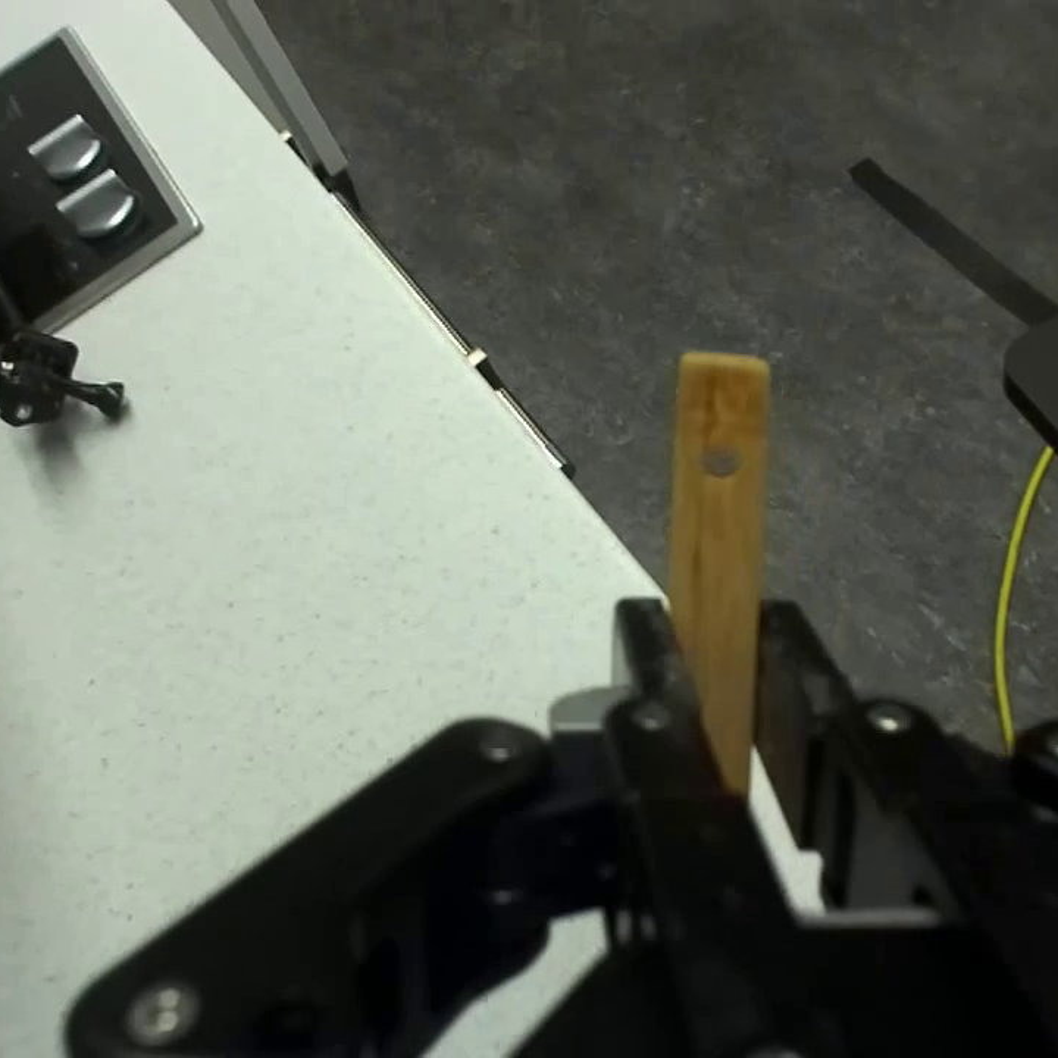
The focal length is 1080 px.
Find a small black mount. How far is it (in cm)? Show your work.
Pixel: (33, 384)
Edges: (53, 337), (59, 416)
Size in the image = sqrt((59 - 53)^2 + (416 - 337)^2) = 79 px
Actual size: about 4.0 cm
Depth = focal length * actual size / size in the image = 1080 * 4.0 / 79 = 54.7 cm
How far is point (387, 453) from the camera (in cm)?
49.7
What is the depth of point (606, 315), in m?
1.76
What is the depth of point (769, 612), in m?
0.16
